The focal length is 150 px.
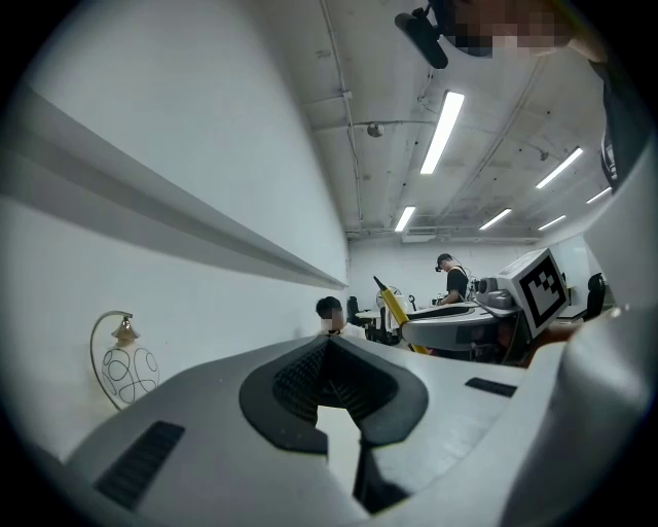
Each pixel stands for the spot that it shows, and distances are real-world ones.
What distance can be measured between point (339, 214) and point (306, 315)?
2561 mm

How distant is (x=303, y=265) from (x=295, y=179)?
27.49 inches

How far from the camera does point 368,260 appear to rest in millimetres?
4951

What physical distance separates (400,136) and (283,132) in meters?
1.889

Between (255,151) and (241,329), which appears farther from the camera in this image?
(241,329)

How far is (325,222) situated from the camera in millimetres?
1956

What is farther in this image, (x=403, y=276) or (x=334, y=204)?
(x=403, y=276)

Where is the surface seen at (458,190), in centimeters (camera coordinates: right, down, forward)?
(299.4, -163.1, 277.1)

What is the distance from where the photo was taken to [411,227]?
13.879 feet

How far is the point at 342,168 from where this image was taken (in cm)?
226.8

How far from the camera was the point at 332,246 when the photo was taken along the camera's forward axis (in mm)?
2354

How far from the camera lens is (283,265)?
1.155 metres

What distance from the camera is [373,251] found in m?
4.971

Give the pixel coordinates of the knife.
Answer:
[392, 304]

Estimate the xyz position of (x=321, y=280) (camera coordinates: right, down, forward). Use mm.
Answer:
(-94, 270, 2221)

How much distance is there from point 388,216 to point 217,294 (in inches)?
167.48

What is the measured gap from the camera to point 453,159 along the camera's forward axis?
6.529 ft
